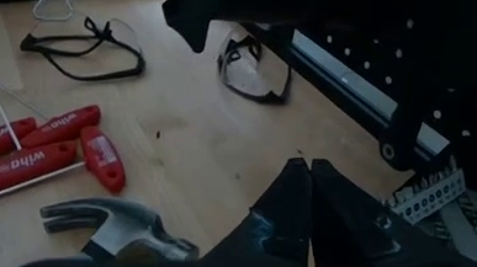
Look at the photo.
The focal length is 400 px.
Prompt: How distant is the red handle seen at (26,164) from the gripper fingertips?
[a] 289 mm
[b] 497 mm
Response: [a] 289 mm

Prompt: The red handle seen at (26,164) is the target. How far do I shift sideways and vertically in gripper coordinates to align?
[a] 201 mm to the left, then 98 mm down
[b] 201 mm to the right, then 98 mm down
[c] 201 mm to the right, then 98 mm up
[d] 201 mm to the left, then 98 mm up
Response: [a] 201 mm to the left, then 98 mm down

